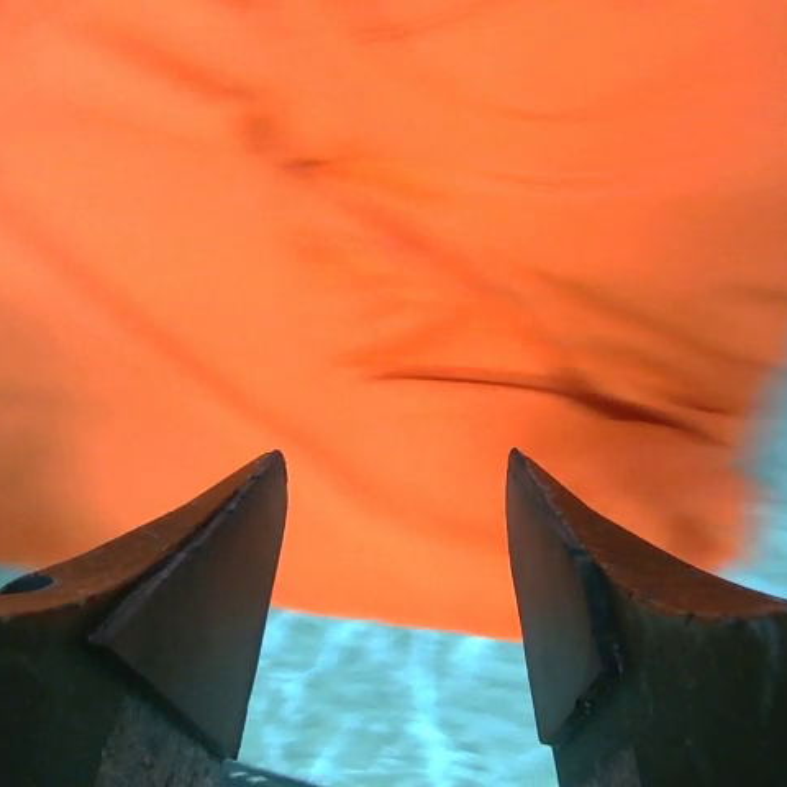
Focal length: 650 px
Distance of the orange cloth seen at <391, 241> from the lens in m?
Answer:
About 0.244m
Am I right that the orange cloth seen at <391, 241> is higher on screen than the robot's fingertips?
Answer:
Yes
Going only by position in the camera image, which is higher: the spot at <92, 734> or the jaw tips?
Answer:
The jaw tips
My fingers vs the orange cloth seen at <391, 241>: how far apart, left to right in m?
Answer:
Left by 0.005m
